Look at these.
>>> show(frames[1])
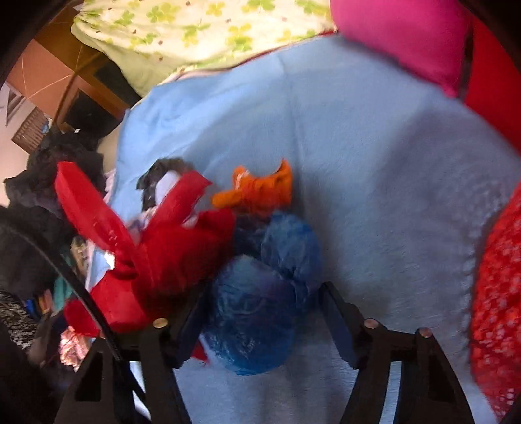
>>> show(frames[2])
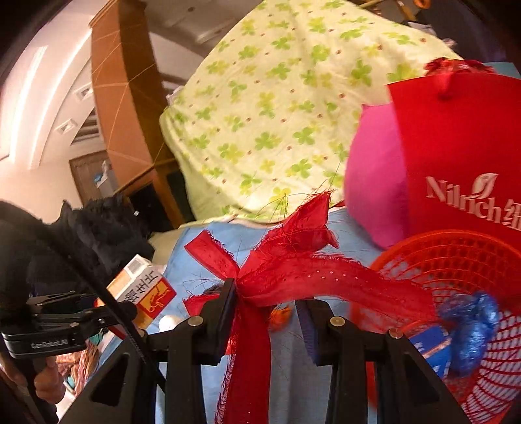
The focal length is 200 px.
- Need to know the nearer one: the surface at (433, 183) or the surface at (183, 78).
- The surface at (433, 183) is closer.
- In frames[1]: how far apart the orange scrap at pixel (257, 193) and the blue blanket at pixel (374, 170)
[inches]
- Straight line: 3.9 inches.
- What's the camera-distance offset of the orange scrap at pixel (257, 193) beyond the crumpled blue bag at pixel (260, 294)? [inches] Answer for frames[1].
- Something like 2.5 inches.
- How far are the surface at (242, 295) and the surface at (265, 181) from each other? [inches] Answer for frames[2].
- That's roughly 33.6 inches.
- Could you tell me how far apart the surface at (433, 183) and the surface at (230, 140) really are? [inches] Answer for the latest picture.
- Around 37.3 inches, point to point.
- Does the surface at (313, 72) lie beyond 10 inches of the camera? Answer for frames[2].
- yes
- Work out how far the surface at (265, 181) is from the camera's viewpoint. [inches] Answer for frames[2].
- Somewhere near 36.2 inches.
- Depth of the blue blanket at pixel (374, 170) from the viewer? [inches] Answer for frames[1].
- That's 5.5 inches.
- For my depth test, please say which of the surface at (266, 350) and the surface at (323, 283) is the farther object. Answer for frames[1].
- The surface at (323, 283) is farther.
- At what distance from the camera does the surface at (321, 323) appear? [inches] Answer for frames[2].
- 3.0 inches from the camera.
